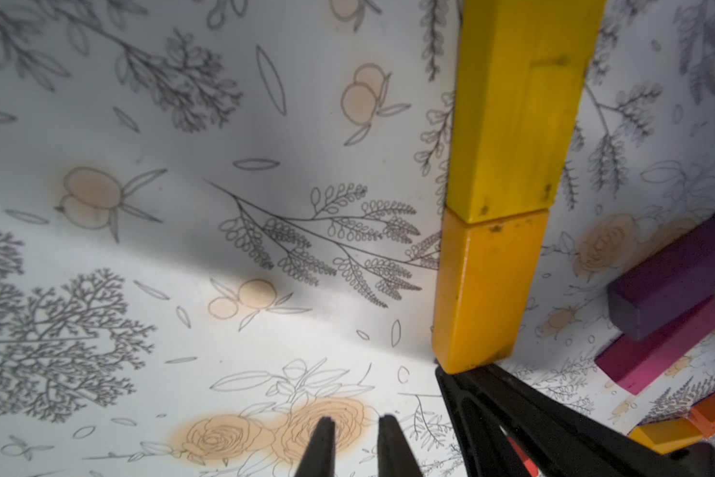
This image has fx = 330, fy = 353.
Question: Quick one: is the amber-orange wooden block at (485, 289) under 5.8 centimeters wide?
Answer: yes

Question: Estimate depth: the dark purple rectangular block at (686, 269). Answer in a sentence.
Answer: Measured from the camera, the dark purple rectangular block at (686, 269) is 13.8 centimeters away.

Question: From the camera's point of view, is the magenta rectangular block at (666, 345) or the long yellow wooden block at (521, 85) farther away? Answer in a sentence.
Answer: Depth comparison of the long yellow wooden block at (521, 85) and the magenta rectangular block at (666, 345): the farther is the magenta rectangular block.

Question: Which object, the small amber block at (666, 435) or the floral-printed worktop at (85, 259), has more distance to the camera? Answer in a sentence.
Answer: Checking the small amber block at (666, 435) against the floral-printed worktop at (85, 259), the farther from the camera turns out to be the small amber block.

